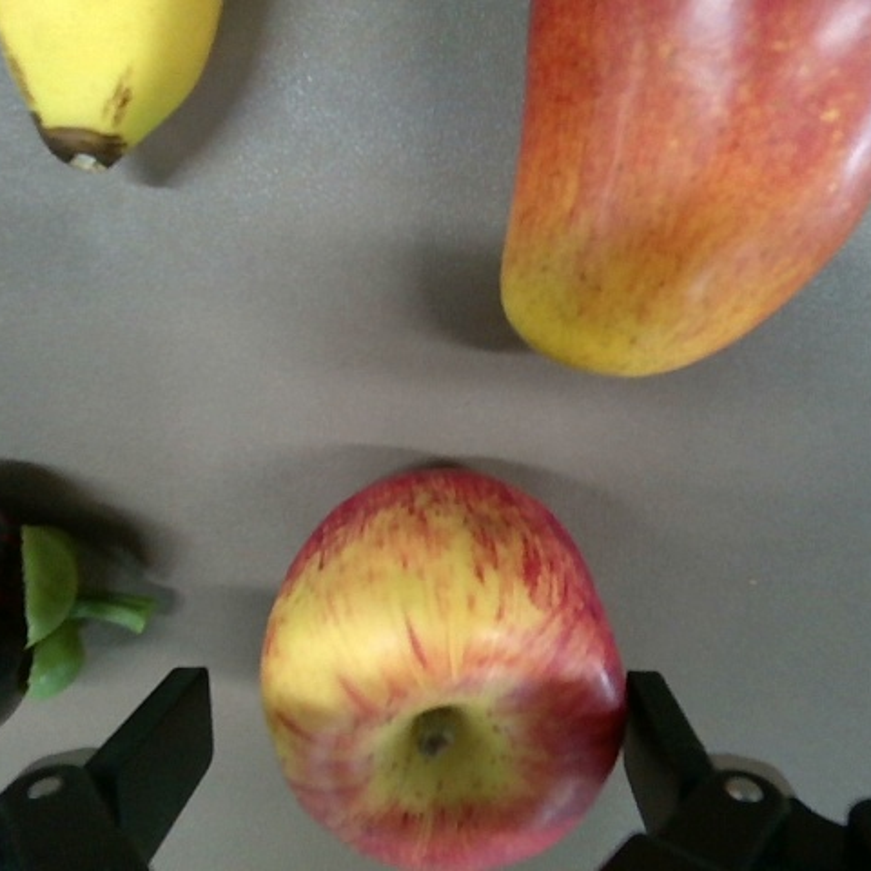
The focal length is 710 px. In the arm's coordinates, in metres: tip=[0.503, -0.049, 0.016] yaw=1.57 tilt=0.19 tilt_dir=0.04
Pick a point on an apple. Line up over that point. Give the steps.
Apple: pixel (710, 182)
Where the gripper would land: (417, 709)
Error right in the picture ≈ 0.050 m
Error up in the picture ≈ 0.113 m
Picture right, in the arm's axes = (cos(yaw), sin(yaw)) = (cos(1.57), sin(1.57)) = (0.001, 1.000)
Picture up, in the arm's axes = (-sin(yaw), cos(yaw)) = (-1.000, 0.001)
Move = error right * picture right + error up * picture up = 0.050 * (0.001, 1.000) + 0.113 * (-1.000, 0.001) = (-0.113, 0.050) m
New position = tip + move = (0.503, -0.049) + (-0.113, 0.050) = (0.390, 0.001) m
Distance to move = sqrt((-0.113)^2 + 0.050^2) = 0.124 m
Already lined up (within 0.02 m)? 0.124 >= 0.02, so no
